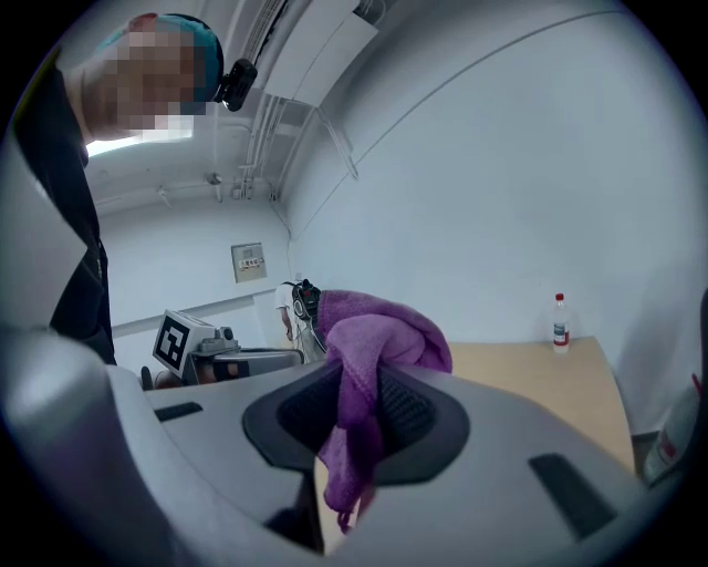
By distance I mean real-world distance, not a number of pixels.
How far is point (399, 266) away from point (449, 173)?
2.003ft

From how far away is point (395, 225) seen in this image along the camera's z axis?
40.38 inches

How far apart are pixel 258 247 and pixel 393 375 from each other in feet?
9.150

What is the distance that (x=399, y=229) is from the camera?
100.4cm

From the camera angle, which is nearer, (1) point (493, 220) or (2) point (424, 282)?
(1) point (493, 220)

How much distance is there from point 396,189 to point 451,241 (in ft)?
1.577

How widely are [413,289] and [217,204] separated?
9.949ft

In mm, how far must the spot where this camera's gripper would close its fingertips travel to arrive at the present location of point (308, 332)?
1508

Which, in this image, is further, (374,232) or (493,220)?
(374,232)

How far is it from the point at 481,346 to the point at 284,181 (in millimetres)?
3042

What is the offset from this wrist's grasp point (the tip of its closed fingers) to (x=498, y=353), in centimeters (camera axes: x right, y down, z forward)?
(62.4, 27.9, 45.2)

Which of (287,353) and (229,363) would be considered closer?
(229,363)

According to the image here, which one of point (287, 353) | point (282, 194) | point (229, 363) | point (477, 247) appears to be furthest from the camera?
point (282, 194)

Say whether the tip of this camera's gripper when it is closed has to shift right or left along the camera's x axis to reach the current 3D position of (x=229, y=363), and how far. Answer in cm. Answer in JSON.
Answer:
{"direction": "left", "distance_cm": 13.3}

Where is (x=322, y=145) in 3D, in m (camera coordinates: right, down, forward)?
(-0.381, -1.433, 1.487)

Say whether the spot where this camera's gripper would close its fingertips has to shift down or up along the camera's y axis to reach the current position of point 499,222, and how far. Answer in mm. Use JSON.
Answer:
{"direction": "up", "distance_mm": 297}

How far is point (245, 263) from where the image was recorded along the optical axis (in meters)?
2.176

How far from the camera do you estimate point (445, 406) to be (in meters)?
0.049

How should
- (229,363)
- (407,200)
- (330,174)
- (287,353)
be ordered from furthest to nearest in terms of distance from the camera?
(330,174), (407,200), (287,353), (229,363)

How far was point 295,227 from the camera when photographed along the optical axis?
7.710ft

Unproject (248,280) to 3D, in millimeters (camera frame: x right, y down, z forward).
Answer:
(-1597, 36, 2158)

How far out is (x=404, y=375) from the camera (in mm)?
75

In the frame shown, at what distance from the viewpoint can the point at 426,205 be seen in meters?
0.832

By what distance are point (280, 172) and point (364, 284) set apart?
7.354ft

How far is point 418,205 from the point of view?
2.849 ft

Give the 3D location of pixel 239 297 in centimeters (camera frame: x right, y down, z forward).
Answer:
(-167.9, 27.1, 205.0)

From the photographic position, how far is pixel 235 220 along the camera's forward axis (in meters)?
2.167
